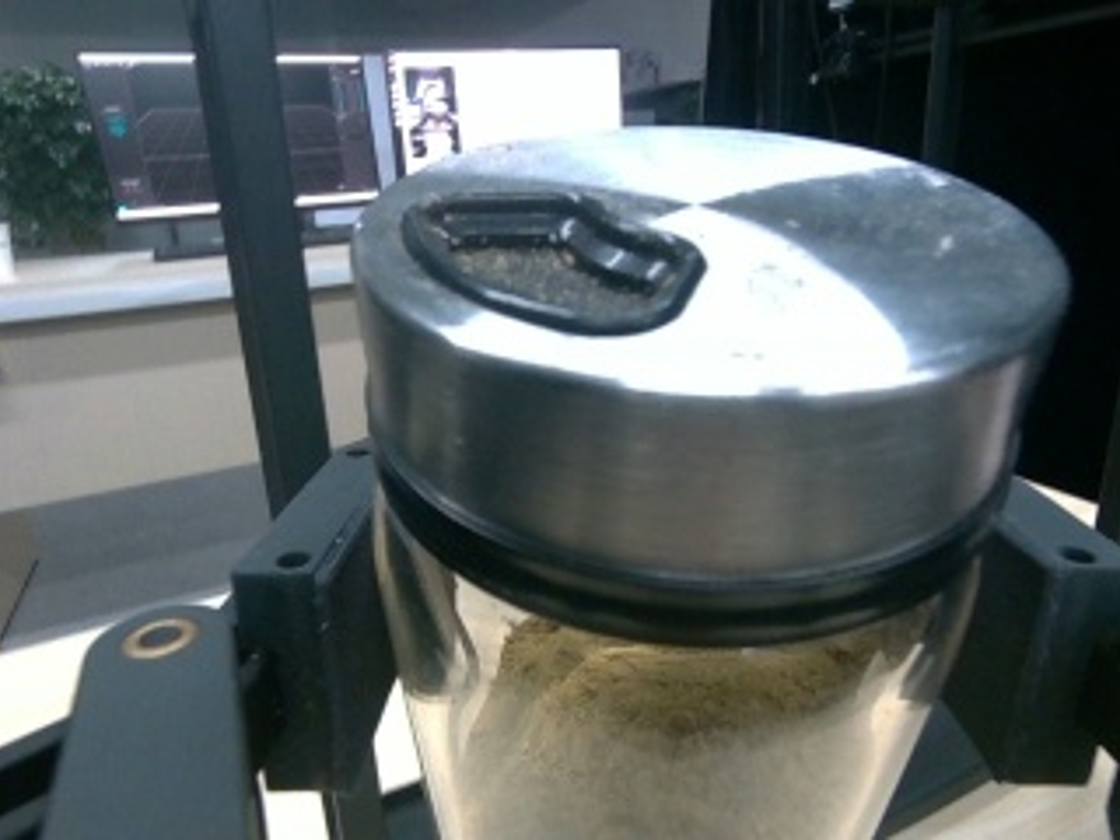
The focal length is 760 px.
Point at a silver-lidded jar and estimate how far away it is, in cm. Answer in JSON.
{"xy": [708, 327], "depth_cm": 5.5}
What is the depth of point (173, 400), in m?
1.246
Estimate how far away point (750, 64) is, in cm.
120.2
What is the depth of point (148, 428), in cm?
124.3
